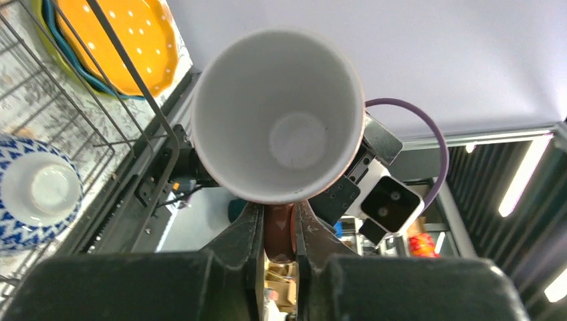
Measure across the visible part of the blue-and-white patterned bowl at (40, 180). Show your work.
Physical size ≈ 9.6 cm
Edge pixels: (41, 142), (41, 243)
Size in pixels = 243 − 142 = 101 px
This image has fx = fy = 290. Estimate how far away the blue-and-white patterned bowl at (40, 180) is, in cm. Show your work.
Distance from the camera = focal length × physical size / size in pixels = 290 × 9.6 / 101 = 27.6 cm
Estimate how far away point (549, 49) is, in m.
0.662
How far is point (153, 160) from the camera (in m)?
0.514
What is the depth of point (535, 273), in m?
2.976
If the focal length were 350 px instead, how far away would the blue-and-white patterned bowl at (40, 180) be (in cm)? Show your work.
Distance from the camera = focal length × physical size / size in pixels = 350 × 9.6 / 101 = 33.3 cm
